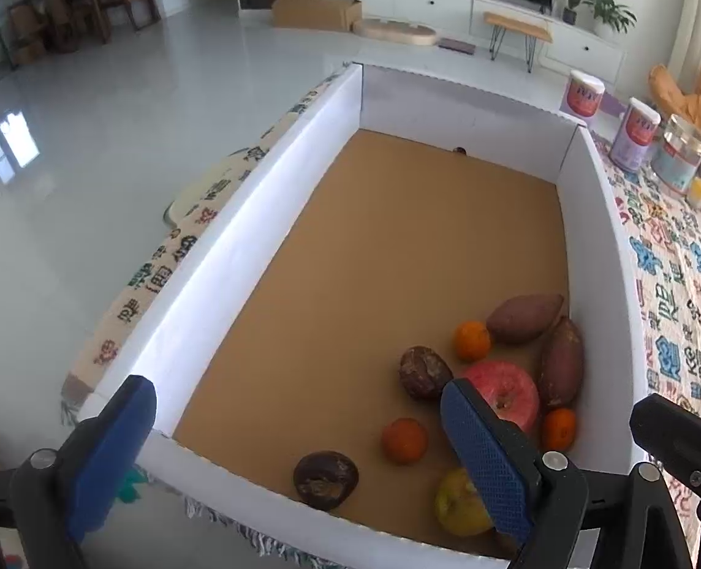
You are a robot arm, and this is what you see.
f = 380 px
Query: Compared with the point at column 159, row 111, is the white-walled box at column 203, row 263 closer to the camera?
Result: yes
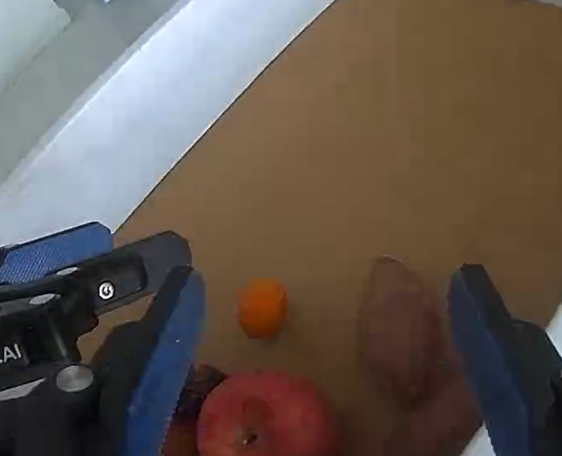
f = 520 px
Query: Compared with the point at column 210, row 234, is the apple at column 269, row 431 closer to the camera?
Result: yes
